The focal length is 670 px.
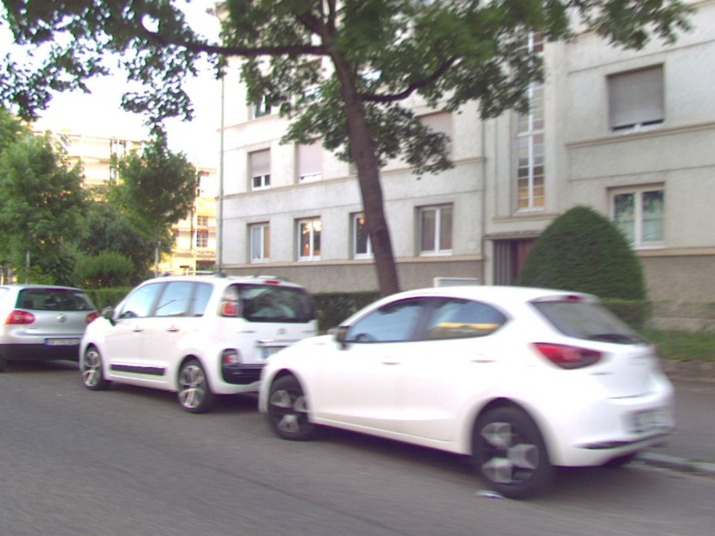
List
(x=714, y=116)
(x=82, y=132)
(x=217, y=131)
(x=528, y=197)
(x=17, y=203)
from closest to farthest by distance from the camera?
1. (x=714, y=116)
2. (x=528, y=197)
3. (x=17, y=203)
4. (x=217, y=131)
5. (x=82, y=132)

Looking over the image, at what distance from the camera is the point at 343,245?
2496 cm

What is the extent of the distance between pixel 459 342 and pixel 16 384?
806 cm

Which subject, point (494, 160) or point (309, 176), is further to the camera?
point (309, 176)

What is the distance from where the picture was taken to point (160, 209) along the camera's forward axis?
19.0 metres

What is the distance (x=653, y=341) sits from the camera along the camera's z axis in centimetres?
506

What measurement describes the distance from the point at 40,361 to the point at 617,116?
1479 cm

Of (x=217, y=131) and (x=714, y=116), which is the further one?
(x=217, y=131)

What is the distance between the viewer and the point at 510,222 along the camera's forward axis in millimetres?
19949

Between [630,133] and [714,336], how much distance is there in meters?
9.21

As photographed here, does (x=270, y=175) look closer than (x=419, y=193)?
No

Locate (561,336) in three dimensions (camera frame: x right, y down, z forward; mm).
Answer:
(1414, 454, 4556)

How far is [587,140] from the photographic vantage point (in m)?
18.1

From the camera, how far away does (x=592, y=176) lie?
17990mm

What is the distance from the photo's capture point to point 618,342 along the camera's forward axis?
15.4ft

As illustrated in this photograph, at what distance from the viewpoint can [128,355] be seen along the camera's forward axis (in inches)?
352

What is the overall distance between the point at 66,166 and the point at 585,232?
2065 cm

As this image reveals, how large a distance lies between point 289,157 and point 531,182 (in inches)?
397

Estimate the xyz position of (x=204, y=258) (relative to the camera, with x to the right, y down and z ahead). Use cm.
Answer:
(-1527, -96, 6894)

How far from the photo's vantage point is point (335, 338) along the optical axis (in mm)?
5760

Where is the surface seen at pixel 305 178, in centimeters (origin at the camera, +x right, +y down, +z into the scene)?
(-204, -349, 2694)

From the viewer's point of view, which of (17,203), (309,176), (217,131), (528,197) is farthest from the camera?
(217,131)

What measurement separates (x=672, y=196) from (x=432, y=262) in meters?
7.85
